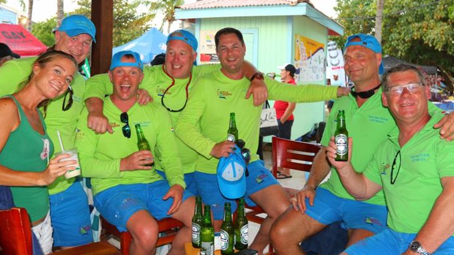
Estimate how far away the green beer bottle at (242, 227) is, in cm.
285.0
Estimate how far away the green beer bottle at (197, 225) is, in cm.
277.1
